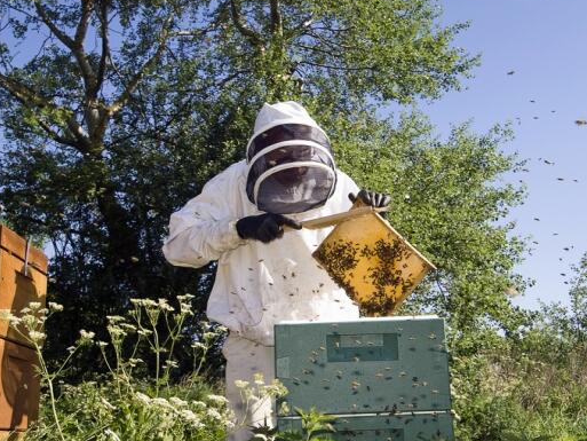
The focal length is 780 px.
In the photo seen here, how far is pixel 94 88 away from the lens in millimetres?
13699

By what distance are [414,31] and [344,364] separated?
1146 cm

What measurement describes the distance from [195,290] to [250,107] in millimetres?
2827

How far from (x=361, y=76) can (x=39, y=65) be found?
5490 mm

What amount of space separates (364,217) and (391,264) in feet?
0.99

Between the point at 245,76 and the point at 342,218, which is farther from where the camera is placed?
the point at 245,76

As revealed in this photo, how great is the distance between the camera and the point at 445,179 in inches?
470

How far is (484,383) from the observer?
33.5ft

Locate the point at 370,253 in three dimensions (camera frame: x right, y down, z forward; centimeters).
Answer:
(43, 18, 433)

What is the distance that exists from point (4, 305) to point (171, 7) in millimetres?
10507

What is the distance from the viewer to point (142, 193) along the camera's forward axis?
39.3ft

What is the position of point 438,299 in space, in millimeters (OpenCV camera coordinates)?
(2120, 1150, 11339)

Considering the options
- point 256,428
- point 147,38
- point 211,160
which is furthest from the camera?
point 147,38

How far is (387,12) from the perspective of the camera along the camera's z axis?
44.7 feet

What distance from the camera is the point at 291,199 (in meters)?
4.62

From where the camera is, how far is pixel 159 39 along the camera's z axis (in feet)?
45.4

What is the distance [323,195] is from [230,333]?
106 centimetres

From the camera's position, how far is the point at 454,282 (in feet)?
36.8

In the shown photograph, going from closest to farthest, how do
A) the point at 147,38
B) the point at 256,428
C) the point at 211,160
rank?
the point at 256,428 < the point at 211,160 < the point at 147,38

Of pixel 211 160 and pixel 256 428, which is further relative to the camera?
pixel 211 160

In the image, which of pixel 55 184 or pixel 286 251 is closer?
pixel 286 251

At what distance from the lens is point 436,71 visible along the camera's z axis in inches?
538

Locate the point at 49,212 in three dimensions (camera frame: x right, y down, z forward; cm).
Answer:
(-365, -13, 1202)
